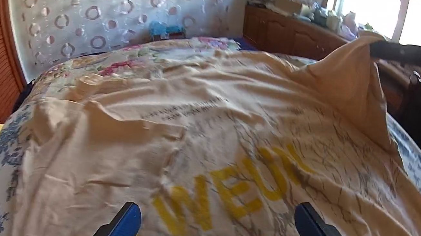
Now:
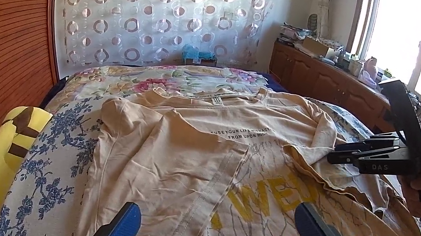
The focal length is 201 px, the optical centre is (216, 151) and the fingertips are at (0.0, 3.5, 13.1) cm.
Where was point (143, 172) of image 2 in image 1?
[58, 187]
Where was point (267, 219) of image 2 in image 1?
[208, 233]
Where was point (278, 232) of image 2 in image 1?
out of view
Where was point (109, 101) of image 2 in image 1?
[36, 105]
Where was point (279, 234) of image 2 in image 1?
out of view
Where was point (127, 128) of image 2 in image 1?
[50, 132]
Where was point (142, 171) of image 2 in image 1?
[57, 185]
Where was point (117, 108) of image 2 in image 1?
[41, 112]
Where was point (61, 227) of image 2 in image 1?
out of view
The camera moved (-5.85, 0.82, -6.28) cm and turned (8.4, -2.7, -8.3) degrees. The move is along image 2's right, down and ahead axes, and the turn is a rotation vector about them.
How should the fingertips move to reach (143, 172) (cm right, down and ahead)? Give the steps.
Same point in image 1: (58, 187)
Lens distortion: too large to triangulate
Estimated depth ≈ 19.5 cm
Right of the camera ≈ -7.5 cm
Down from the camera ≈ 2.1 cm
From the fingertips = (right, down, depth) - fingertips = (-7.5, 2.1, 19.5) - (0.0, 3.5, 13.1) = (-7.5, -1.4, 6.4) cm
Between the fingers? no
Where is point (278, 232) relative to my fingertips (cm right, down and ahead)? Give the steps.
Same point in image 1: out of view, so can't triangulate
Estimated depth ≈ 17.4 cm
Right of the camera ≈ 5.9 cm
Down from the camera ≈ 7.8 cm
From the fingertips = (right, down, depth) - fingertips = (5.9, 7.8, 17.4) - (0.0, 3.5, 13.1) = (5.9, 4.3, 4.3) cm
Between the fingers? no
